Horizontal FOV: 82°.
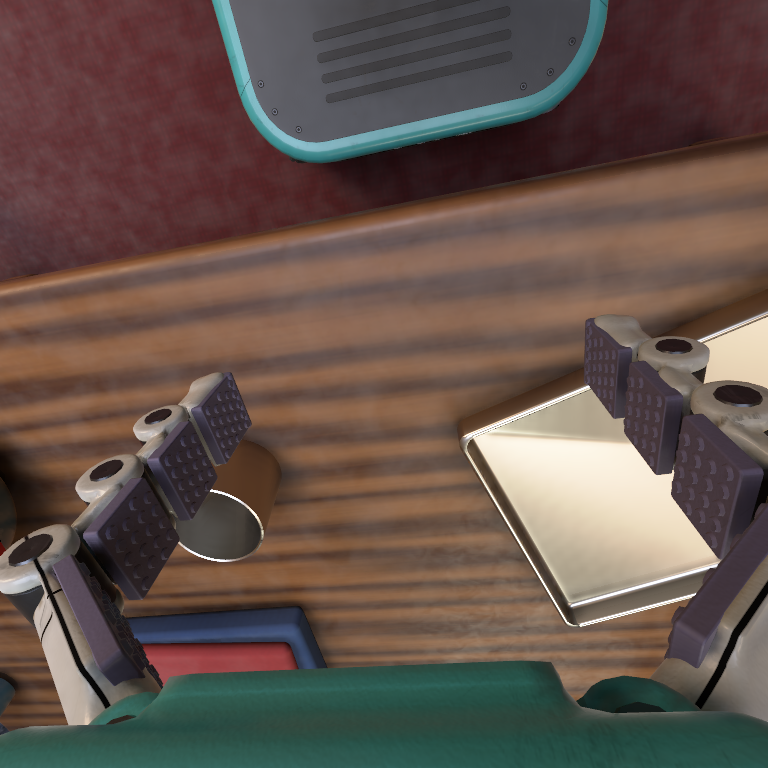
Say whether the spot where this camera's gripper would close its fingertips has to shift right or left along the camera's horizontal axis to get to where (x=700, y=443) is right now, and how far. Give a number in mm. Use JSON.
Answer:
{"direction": "right", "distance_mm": 53}

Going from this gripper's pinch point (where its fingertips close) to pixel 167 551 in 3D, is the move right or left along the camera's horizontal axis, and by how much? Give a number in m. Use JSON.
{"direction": "left", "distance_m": 0.060}

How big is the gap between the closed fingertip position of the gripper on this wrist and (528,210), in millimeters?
286

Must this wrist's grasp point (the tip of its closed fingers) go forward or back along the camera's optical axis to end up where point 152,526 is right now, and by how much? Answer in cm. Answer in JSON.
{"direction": "back", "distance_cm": 4.4}

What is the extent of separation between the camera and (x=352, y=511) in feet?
1.782

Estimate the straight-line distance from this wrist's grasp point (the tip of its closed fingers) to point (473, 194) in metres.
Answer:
0.284

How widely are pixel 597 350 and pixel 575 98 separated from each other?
33.01 inches

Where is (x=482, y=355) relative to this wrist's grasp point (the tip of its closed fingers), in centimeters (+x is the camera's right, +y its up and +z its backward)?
(9.0, 2.5, -28.5)

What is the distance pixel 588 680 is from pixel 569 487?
1.317 feet

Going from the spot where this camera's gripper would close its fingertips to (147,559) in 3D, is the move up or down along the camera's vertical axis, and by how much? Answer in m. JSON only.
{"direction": "down", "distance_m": 0.044}

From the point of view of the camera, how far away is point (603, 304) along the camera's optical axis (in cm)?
40.4

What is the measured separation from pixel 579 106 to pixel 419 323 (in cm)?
62.5

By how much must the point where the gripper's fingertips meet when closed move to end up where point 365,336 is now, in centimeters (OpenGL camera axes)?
(-2.5, 4.4, -28.3)

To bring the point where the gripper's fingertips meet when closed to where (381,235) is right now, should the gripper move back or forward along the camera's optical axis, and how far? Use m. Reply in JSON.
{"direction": "forward", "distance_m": 0.237}

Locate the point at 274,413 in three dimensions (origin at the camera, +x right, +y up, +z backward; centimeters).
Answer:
(-12.0, -3.2, -48.2)

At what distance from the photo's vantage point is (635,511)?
0.506 meters

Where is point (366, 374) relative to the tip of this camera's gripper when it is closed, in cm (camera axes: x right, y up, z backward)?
(-2.5, 0.7, -30.3)

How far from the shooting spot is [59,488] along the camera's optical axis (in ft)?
1.821

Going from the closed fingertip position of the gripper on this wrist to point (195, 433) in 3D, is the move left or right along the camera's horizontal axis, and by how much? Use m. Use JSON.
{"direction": "left", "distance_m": 0.061}

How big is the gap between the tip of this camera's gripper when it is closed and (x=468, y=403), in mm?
323
